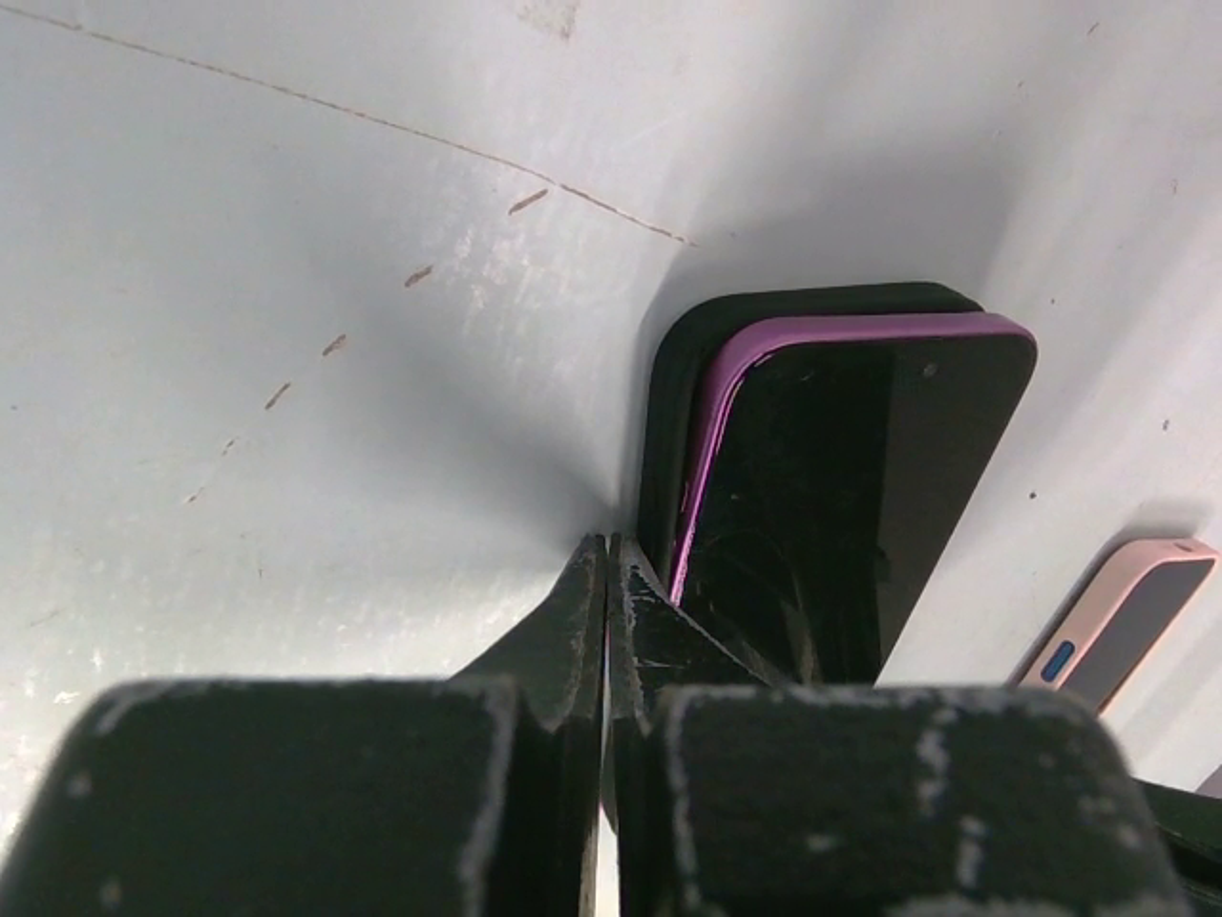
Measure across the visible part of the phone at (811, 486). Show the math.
True size ~ 7.7 cm
Opposite edges: (738, 635), (897, 316)
Size in the image = sqrt((897 - 738)**2 + (635 - 316)**2) = 356 px
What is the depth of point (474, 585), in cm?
14.4
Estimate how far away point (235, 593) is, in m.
0.12
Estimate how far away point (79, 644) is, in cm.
11.4
